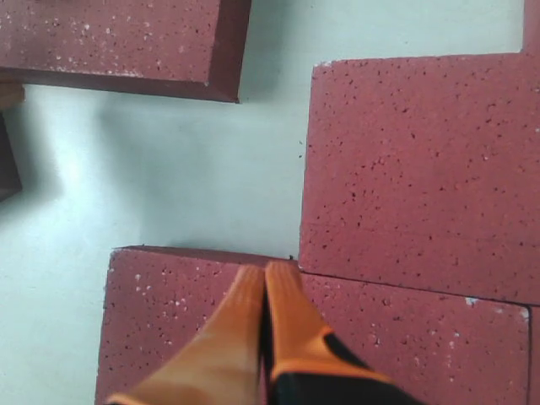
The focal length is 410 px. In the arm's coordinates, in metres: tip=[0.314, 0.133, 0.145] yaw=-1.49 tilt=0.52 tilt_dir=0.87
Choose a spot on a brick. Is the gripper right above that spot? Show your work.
Brick: at (164, 48)
Spot straight below the gripper: (339, 246)
Offset right in the picture ≈ -0.105 m
Offset up in the picture ≈ 0.111 m
Picture right, in the arm's axes = (cos(yaw), sin(yaw)) = (cos(-1.49), sin(-1.49)) = (0.081, -0.997)
Picture up, in the arm's axes = (-sin(yaw), cos(yaw)) = (0.997, 0.081)
Move = offset right × picture right + offset up × picture up = -0.105 × (0.081, -0.997) + 0.111 × (0.997, 0.081) = (0.102, 0.114) m
New position = tip + move = (0.314, 0.133) + (0.102, 0.114) = (0.416, 0.247) m
Length of the move = √(0.102² + 0.114²) = 0.153 m
Lined up (within 0.02 m)? 0.153 ≥ 0.02, so no
